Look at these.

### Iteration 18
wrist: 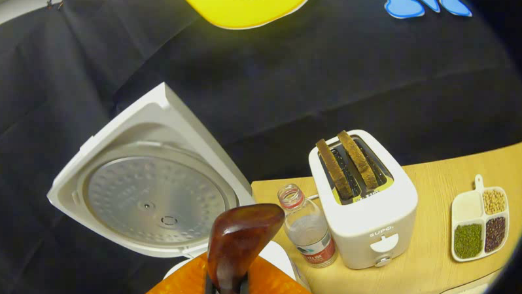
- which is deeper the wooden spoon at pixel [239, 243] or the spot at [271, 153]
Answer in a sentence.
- In this photo, of the wooden spoon at pixel [239, 243] and the spot at [271, 153], the more distant one is the spot at [271, 153].
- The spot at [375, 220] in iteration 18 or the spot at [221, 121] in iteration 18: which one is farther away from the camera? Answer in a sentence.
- Looking at the spot at [375, 220] in iteration 18 and the spot at [221, 121] in iteration 18, the one further back is the spot at [221, 121] in iteration 18.

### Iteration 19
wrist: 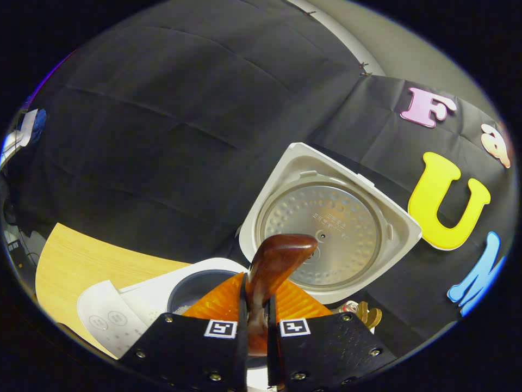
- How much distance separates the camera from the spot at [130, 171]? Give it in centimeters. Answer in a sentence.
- The spot at [130, 171] appears at a camera distance of 52 centimeters.
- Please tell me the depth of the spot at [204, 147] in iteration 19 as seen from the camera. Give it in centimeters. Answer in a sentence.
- The estimated depth of the spot at [204, 147] in iteration 19 from the camera is 59 centimeters.

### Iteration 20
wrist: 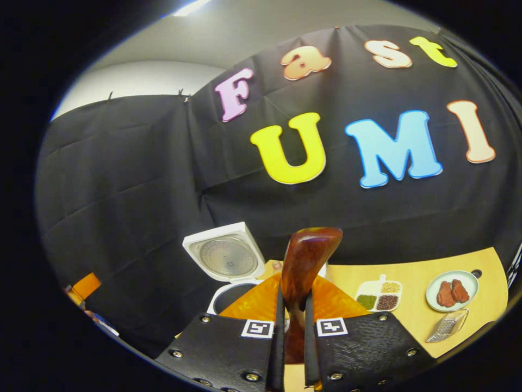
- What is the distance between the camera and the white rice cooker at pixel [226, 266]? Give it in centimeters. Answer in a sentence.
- The distance between the lens and the white rice cooker at pixel [226, 266] is 53 centimeters.
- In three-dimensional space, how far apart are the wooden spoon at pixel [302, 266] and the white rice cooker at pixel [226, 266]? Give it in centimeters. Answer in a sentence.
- The estimated distance from the white rice cooker at pixel [226, 266] to the wooden spoon at pixel [302, 266] is 52 centimeters.

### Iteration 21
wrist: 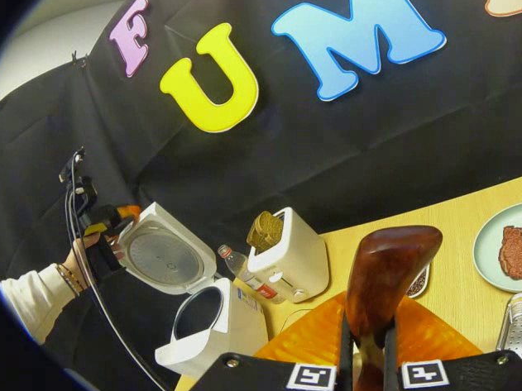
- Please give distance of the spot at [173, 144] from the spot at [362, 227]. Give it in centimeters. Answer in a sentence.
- Measured in 3D, the distance from the spot at [173, 144] to the spot at [362, 227] is 72 centimeters.
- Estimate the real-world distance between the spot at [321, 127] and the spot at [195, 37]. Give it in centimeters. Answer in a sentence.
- The vector from the spot at [321, 127] to the spot at [195, 37] has a length of 52 centimeters.
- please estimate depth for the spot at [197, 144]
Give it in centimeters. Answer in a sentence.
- The camera is separated from the spot at [197, 144] by 89 centimeters.
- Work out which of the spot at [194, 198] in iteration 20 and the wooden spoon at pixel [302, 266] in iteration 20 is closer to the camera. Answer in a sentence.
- Looking at the spot at [194, 198] in iteration 20 and the wooden spoon at pixel [302, 266] in iteration 20, what sits nearer the lens is the wooden spoon at pixel [302, 266] in iteration 20.
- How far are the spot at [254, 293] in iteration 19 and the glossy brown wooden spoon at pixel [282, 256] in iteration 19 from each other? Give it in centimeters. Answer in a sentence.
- The spot at [254, 293] in iteration 19 and the glossy brown wooden spoon at pixel [282, 256] in iteration 19 sit about 4 centimeters from each other.
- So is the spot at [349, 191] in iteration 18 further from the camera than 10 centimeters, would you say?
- Yes
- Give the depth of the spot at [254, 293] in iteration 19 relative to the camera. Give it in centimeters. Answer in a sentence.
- From the lens, the spot at [254, 293] in iteration 19 is about 9 centimeters away.
